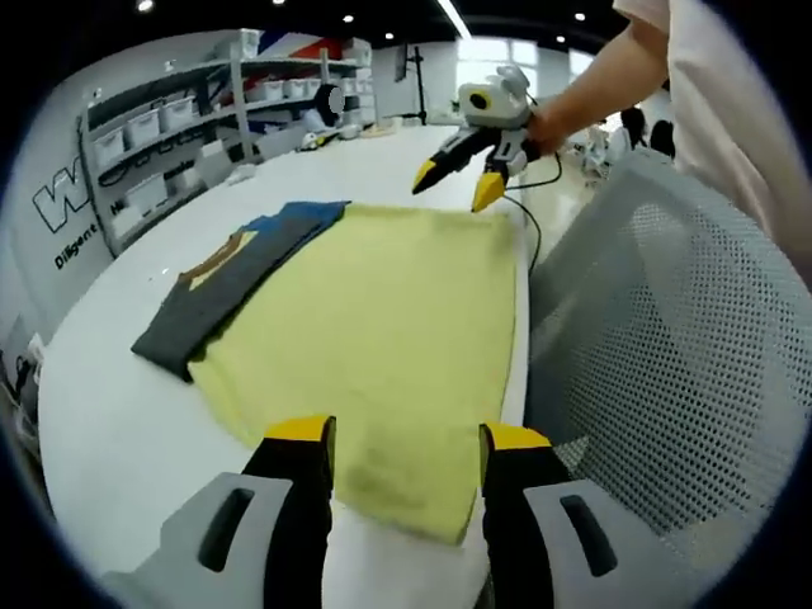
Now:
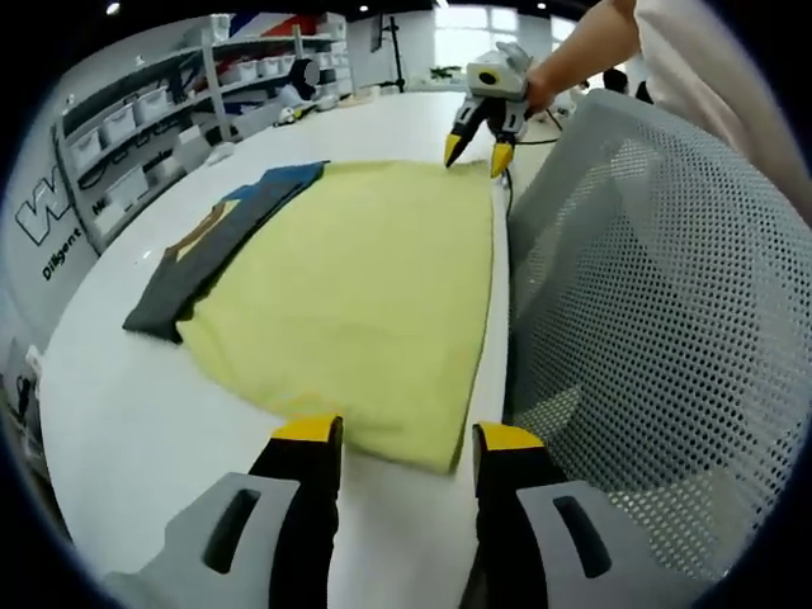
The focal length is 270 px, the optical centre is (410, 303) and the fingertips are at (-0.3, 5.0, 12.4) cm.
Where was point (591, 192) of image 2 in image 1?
[615, 256]
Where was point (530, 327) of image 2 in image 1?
[548, 393]
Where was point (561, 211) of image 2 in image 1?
[586, 275]
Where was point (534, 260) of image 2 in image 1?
[558, 324]
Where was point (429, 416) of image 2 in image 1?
[439, 481]
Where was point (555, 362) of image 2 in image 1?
[569, 419]
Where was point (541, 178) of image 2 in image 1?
[567, 241]
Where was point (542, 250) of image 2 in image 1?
[566, 315]
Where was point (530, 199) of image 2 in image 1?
[556, 262]
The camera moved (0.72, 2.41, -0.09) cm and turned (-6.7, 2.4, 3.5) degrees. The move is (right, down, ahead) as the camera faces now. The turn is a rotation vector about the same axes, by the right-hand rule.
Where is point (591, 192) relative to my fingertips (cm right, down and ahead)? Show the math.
In image 1: (615, 256)
Lens distortion: too large to triangulate
Depth by eye ~ 14.2 cm
Right of the camera ~ 12.4 cm
Down from the camera ~ -7.6 cm
From the fingertips = (right, down, depth) - fingertips = (12.4, -7.6, 14.2) - (-0.3, 5.0, 12.4) = (12.7, -12.6, 1.8) cm
Would the fingertips close on that exact spot? no
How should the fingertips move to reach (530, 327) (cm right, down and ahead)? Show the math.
In image 1: (548, 393)
Lens distortion: too large to triangulate
Depth by eye ~ 16.7 cm
Right of the camera ~ 8.0 cm
Down from the camera ~ 1.7 cm
From the fingertips = (right, down, depth) - fingertips = (8.0, 1.7, 16.7) - (-0.3, 5.0, 12.4) = (8.3, -3.3, 4.3) cm
Would the fingertips close on that exact spot? no
